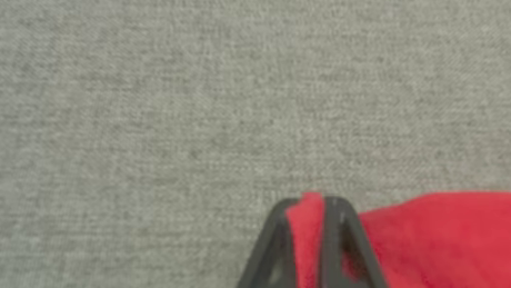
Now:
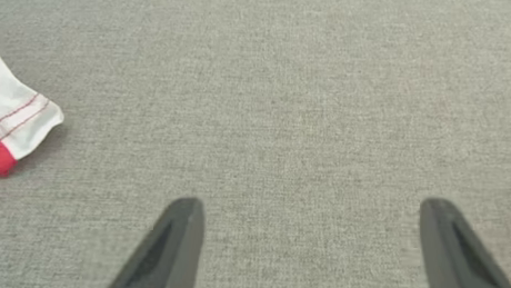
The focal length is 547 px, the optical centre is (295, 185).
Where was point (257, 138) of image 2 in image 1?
[147, 269]
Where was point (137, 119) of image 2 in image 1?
out of view
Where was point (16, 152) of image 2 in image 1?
out of view
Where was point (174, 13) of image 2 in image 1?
out of view
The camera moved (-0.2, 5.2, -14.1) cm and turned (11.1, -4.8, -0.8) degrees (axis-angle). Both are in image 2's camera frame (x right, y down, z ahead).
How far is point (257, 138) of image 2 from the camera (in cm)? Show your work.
Match in image 1: (147, 269)
Lens distortion: small
Without the rotation = (147, 269) rotated by (-11.1, 4.8, 0.8) degrees = (187, 378)
Shift in y = 378 - 138 = 240 px
Pixels from centre = 378 - 185 = 193 px
Depth = (focal length * move down - pixels from centre * move ahead) / shift = (547 * 5.2 - 193 * (-14.1)) / 240 = (2844.4 - (-2721.3)) / 240 = 5565.7 / 240 = 23.2 cm
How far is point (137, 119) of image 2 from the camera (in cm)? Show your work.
Match in image 1: out of view, so can't triangulate
Estimated depth ≈ 23.8 cm
